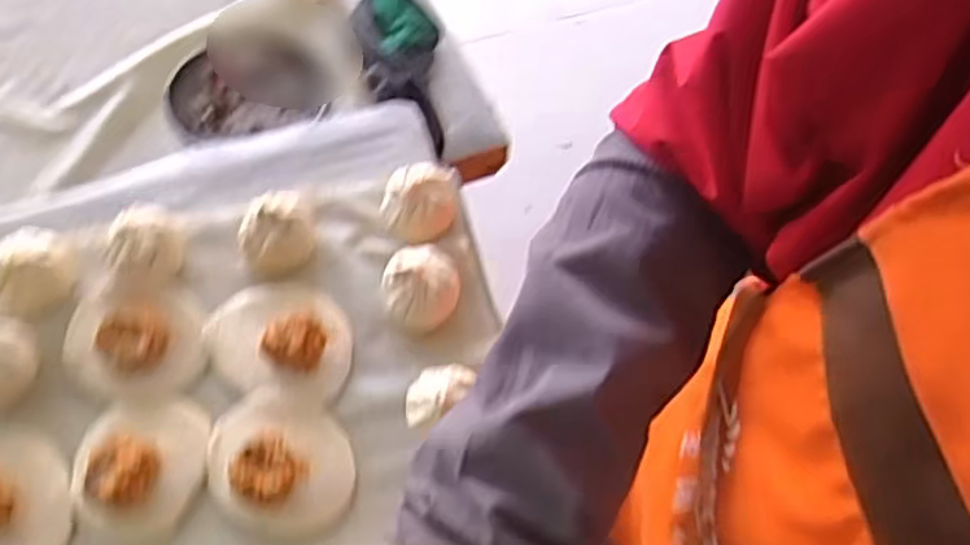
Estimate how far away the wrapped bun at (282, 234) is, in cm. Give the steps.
Edge pixels: (277, 190), (277, 277)
Real size ≈ 6.4 cm
Apparent size = 277 - 190 = 87 px
Focal length ≈ 810 px
Depth = focal length * real size / apparent size = 810 * 6.4 / 87 = 59.6 cm
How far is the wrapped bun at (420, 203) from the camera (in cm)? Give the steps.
Edge pixels: (420, 162), (420, 243)
Real size ≈ 6.3 cm
Apparent size = 243 - 162 = 81 px
Depth = focal length * real size / apparent size = 810 * 6.3 / 81 = 63.0 cm
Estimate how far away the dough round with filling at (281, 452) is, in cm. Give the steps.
Edge pixels: (277, 386), (277, 538)
Real size ≈ 10.0 cm
Apparent size = 538 - 386 = 152 px
Depth = focal length * real size / apparent size = 810 * 10.0 / 152 = 53.3 cm
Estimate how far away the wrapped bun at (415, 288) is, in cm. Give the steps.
Edge pixels: (420, 244), (420, 334)
Real size ≈ 6.4 cm
Apparent size = 334 - 244 = 90 px
Depth = focal length * real size / apparent size = 810 * 6.4 / 90 = 57.6 cm
